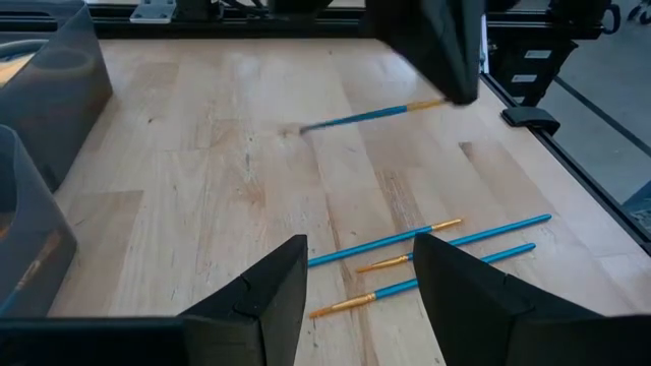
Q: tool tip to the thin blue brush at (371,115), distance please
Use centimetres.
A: 25.8
